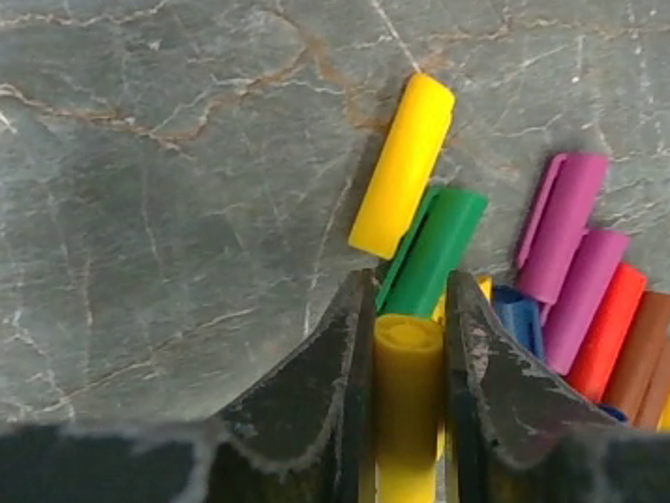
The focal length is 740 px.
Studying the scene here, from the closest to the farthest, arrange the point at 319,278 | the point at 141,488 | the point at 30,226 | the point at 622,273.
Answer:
the point at 141,488
the point at 30,226
the point at 319,278
the point at 622,273

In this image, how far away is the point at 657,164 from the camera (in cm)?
20.6

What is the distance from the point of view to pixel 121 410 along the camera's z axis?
157 mm

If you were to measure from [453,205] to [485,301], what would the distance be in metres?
0.051

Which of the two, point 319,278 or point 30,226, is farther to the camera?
point 319,278

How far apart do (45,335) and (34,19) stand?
60 millimetres

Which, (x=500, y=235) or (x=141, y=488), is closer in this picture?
(x=141, y=488)

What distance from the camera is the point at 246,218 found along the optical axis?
161 millimetres

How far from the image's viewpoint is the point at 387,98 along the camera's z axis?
169mm

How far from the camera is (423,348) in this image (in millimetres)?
115

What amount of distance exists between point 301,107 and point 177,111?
2.7cm

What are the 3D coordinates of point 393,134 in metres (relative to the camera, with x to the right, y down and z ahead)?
(0.013, -0.027, 0.166)

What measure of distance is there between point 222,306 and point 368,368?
0.068 metres

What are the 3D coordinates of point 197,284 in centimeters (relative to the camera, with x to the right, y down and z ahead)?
(-2.8, 0.7, 15.9)

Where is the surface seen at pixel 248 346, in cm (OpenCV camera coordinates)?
(-1.8, 2.0, 16.5)

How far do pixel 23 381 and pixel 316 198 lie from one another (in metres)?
0.068

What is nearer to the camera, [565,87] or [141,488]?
[141,488]

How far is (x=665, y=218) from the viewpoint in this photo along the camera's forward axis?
21.1 centimetres

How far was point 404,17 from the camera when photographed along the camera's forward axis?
168mm

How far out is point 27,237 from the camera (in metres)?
0.145

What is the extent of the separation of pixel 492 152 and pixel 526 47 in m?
0.029

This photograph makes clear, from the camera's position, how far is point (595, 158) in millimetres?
183

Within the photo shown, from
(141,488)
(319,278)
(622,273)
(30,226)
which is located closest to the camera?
(141,488)
